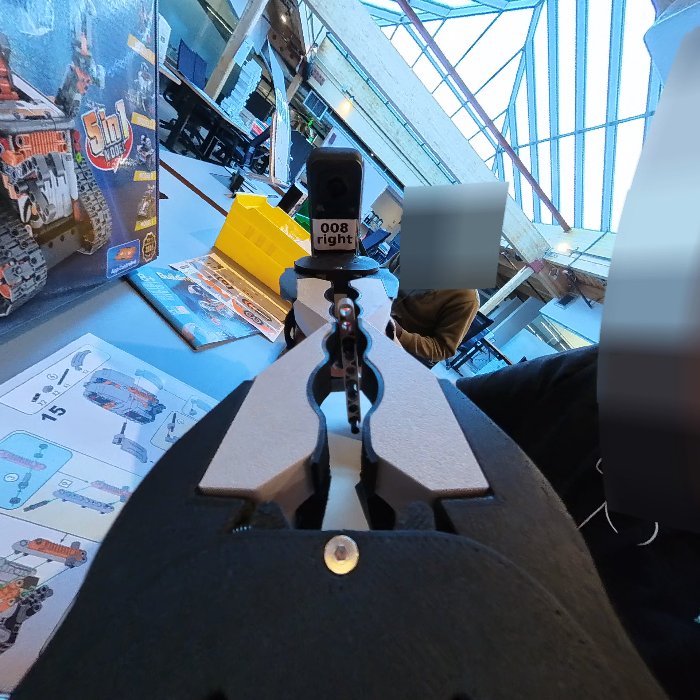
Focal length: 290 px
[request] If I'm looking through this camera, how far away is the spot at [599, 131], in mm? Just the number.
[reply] 4857
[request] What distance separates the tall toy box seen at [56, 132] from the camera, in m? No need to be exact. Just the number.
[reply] 0.17
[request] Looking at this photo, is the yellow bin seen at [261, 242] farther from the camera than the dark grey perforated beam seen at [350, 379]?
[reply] Yes.
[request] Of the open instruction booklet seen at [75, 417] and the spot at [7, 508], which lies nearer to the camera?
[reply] spot at [7, 508]
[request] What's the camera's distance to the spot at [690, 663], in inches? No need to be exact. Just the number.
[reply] 8
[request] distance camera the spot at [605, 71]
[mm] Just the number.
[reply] 4309
